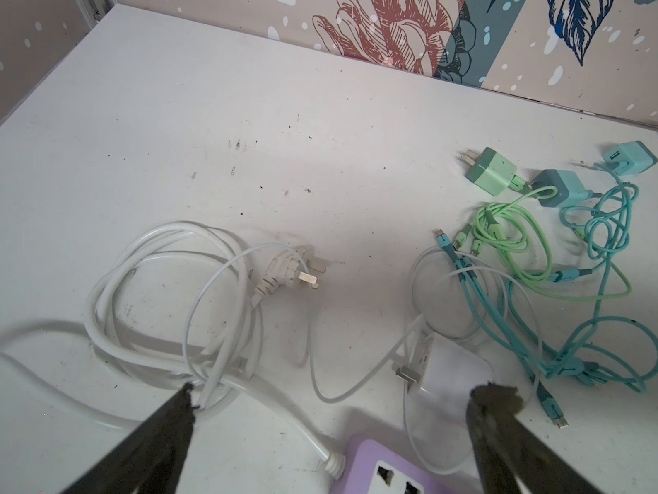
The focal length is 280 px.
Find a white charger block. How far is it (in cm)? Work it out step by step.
Location: (452, 370)
Endpoints: (430, 406), (463, 348)
Apparent size = √((463 − 430)² + (406 − 348)²) = 67 px
Actual size ≈ 5.1 cm
Distance = focal length × actual size / apparent size = 280 × 5.1 / 67 = 21.3 cm
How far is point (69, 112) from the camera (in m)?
0.309
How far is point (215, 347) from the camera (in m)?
0.225
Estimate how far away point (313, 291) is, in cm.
25.9
